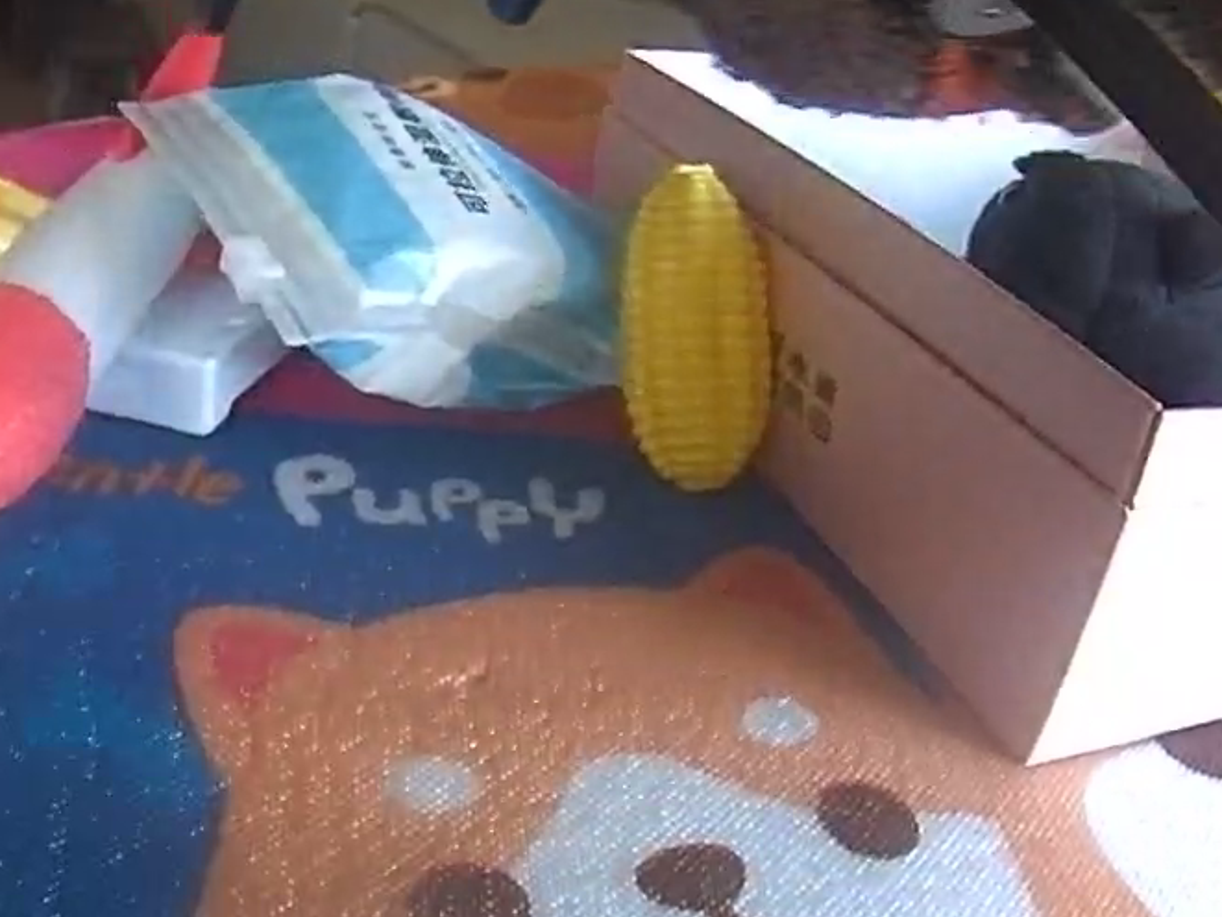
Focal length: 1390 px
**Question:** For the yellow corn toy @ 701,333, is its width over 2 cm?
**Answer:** yes

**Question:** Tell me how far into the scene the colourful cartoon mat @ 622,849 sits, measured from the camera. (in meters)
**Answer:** The colourful cartoon mat @ 622,849 sits about 0.196 m away.

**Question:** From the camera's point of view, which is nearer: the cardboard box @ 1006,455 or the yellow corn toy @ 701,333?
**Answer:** Should be the cardboard box.

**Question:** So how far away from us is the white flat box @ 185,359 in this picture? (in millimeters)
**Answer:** About 261 mm from the camera.

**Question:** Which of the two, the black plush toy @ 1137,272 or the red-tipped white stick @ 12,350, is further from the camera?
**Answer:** The farther one is the black plush toy.

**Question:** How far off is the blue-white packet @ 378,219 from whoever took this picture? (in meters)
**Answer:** Around 0.233 m.

